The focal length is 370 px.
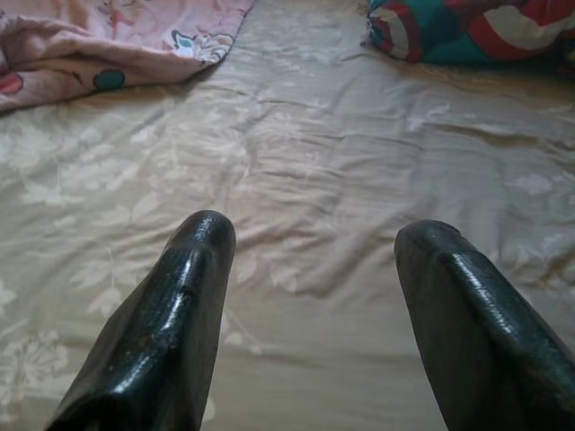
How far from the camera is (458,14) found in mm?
770

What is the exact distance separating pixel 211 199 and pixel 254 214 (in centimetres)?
6.0

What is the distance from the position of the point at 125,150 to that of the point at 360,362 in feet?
1.362

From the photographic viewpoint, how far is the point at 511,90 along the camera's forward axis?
0.812 m

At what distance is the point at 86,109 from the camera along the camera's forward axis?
0.562 metres

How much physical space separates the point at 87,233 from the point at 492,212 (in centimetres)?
52.9

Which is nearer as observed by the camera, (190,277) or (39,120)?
(190,277)

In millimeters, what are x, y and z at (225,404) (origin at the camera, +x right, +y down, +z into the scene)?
(-51, 157, 297)

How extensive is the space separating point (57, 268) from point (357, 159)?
16.67 inches

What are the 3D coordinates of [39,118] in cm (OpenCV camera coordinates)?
(-36.4, -14.3, 52.9)

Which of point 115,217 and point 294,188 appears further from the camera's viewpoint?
point 294,188

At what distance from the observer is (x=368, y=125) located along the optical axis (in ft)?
2.118

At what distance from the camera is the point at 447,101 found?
745mm

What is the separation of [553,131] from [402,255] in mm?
793

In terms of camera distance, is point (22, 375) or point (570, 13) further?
point (570, 13)

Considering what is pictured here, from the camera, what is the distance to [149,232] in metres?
0.414

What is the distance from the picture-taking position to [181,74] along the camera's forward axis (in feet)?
2.140

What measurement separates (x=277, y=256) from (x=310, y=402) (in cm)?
15.7

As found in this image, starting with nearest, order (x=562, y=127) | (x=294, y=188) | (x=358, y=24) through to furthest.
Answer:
(x=294, y=188) → (x=562, y=127) → (x=358, y=24)

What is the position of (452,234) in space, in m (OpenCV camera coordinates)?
(0.040, 0.005, 0.087)

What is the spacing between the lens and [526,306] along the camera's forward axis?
0.203 ft

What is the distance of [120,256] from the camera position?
0.386 m

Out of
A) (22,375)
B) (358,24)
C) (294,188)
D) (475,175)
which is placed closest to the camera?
(22,375)
